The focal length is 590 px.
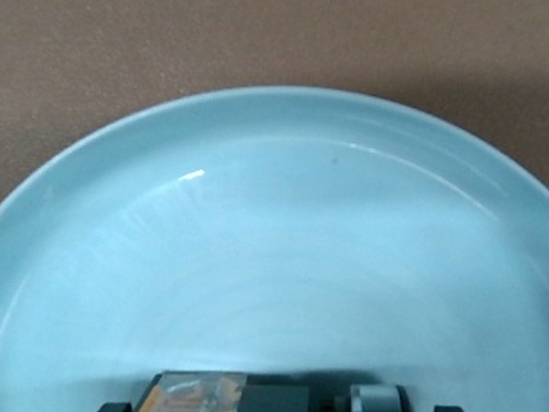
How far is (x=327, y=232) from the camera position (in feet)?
0.487

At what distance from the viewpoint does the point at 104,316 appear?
0.157 metres

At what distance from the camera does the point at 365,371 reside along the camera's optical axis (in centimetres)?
15.4

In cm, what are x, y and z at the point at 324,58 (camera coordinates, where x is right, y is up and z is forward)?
(1.3, 3.7, 15.0)

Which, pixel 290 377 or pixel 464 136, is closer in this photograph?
pixel 464 136

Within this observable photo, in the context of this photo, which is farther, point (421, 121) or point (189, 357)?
point (189, 357)

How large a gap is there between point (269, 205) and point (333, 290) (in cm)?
2.7

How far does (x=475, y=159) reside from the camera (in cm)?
13.3

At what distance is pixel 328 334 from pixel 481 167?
58mm

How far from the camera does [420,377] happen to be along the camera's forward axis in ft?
0.501

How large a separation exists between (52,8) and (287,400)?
11.4cm

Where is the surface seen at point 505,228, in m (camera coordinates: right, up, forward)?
(0.056, -0.005, 0.140)

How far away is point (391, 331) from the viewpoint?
0.151 m

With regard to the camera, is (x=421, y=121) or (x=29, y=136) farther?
(x=29, y=136)

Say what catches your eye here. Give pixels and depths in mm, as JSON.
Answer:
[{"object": "blue plate", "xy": [284, 232], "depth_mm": 150}]

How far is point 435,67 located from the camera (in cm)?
14.7

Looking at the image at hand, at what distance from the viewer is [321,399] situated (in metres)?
0.156

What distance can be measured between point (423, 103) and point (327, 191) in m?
0.034
